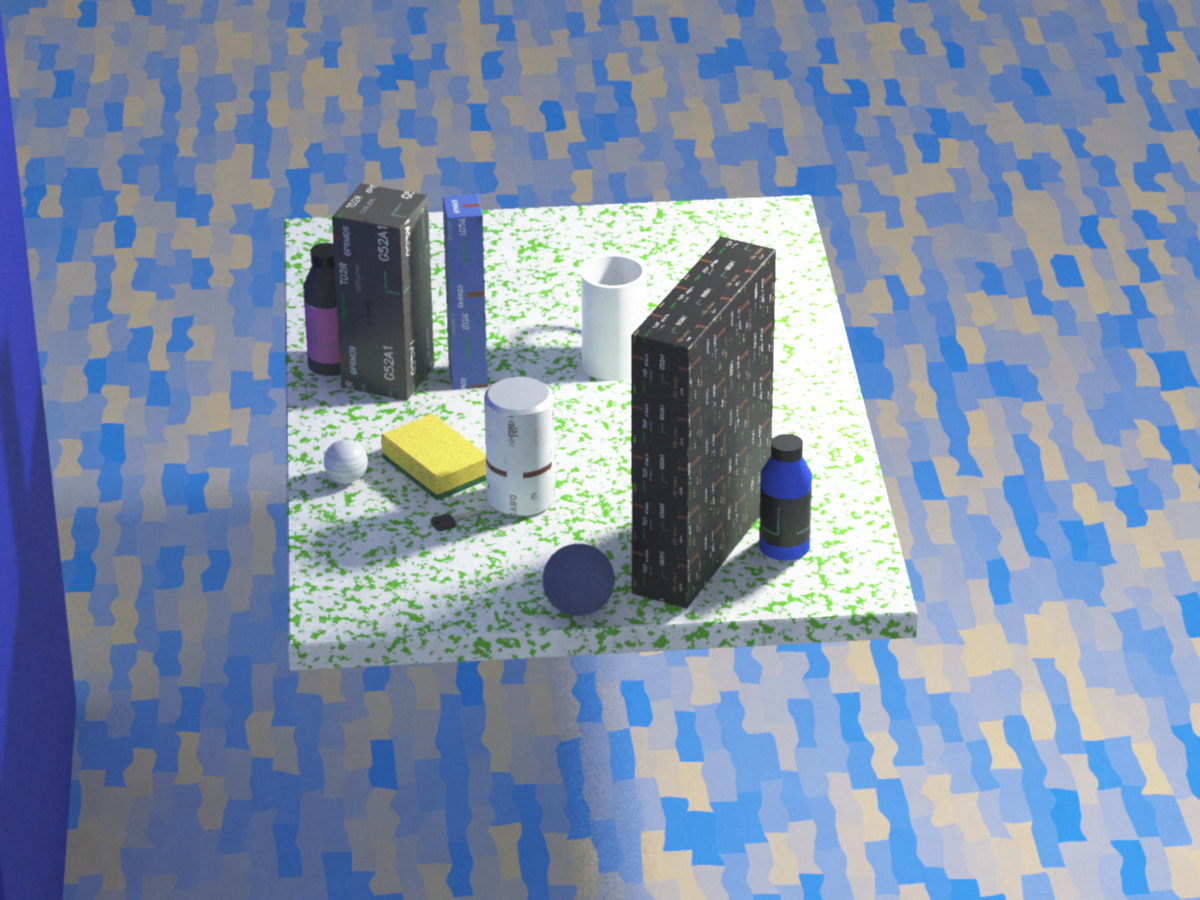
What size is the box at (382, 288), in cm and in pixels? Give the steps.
Real span ≈ 21.4 cm
Opposite edges: (379, 187), (387, 396)
Apparent span = √((387 − 379)² + (396 − 187)²) = 209 px
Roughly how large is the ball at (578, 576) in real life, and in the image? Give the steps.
Real span ≈ 6.6 cm
Opposite edges: (578, 543), (578, 615)
Apparent span = 615 − 543 = 72 px
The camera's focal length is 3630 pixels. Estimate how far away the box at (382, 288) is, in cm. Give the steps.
Distance = focal length × real span / apparent span = 3630 × 21.4 / 209 = 371.7 cm
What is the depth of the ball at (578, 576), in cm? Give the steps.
Distance = focal length × real span / apparent span = 3630 × 6.6 / 72 = 332.8 cm
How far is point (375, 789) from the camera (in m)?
4.17
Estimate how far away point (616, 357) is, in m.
3.67
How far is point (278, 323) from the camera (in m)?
5.03
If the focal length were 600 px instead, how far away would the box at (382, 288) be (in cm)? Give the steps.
Distance = focal length × real span / apparent span = 600 × 21.4 / 209 = 61.4 cm
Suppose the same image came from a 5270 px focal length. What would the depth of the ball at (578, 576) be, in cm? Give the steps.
Distance = focal length × real span / apparent span = 5270 × 6.6 / 72 = 483.1 cm
